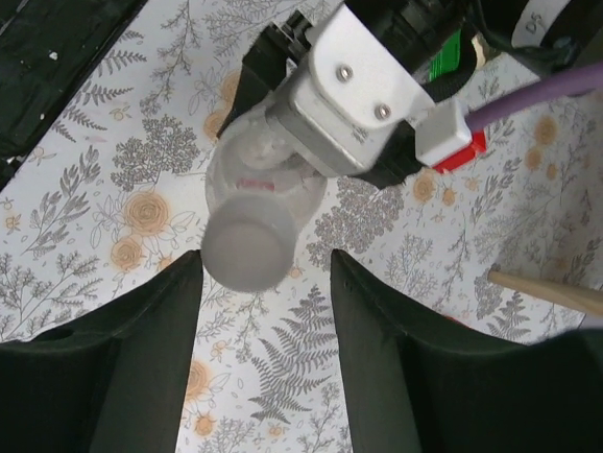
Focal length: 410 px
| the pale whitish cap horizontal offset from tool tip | Left: 0.5 centimeters |
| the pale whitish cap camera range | 13.5 centimeters |
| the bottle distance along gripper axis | 1.1 centimeters |
